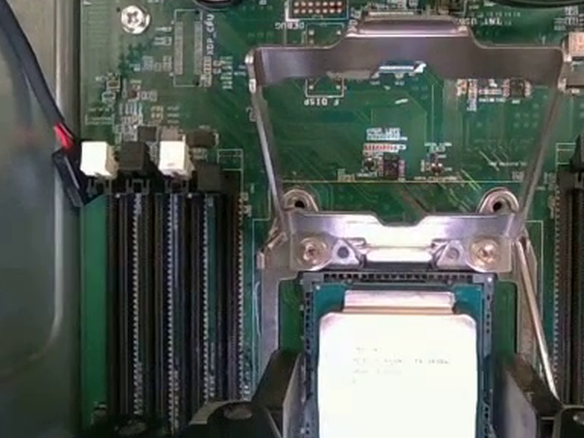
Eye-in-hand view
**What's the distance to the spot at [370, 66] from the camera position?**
around 11.3 cm

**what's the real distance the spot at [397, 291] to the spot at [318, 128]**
around 5.0 cm

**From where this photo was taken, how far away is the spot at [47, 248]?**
around 16.8 cm

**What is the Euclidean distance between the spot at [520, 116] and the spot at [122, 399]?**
around 13.7 cm

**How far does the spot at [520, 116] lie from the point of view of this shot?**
around 15.7 cm

